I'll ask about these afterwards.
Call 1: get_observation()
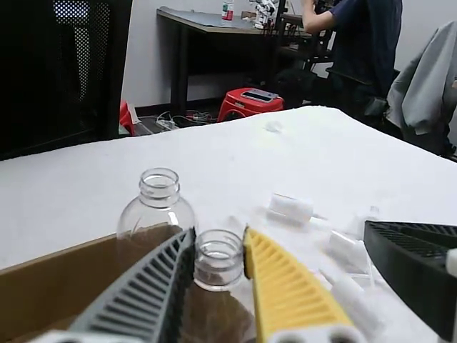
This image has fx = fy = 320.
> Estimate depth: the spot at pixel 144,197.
About 15.3 centimetres.
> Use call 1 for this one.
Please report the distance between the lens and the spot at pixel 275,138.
About 47.8 centimetres.
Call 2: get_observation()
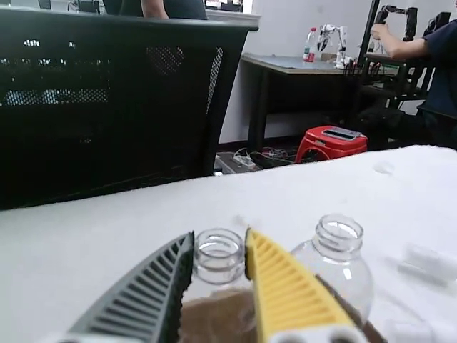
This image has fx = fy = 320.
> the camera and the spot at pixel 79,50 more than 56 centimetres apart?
No.
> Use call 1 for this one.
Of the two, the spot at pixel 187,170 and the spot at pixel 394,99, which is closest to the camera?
The spot at pixel 187,170.
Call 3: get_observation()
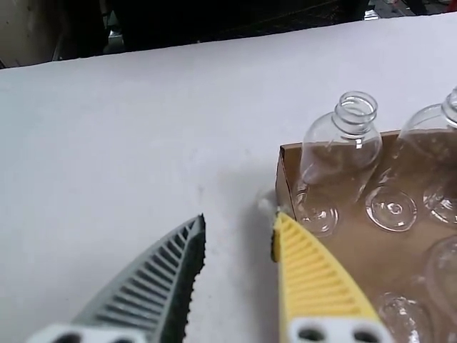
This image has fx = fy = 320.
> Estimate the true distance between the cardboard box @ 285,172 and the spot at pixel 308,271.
About 12.3 centimetres.
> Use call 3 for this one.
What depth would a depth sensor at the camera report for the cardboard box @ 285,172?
About 22.2 centimetres.
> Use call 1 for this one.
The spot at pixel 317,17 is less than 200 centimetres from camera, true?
Yes.
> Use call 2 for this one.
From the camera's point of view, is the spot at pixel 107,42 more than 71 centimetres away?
No.
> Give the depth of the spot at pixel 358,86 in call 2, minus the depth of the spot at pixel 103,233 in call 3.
154.5 centimetres.
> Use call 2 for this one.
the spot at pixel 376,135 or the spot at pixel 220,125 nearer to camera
The spot at pixel 220,125.
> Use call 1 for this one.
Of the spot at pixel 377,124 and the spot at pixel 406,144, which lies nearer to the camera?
The spot at pixel 406,144.
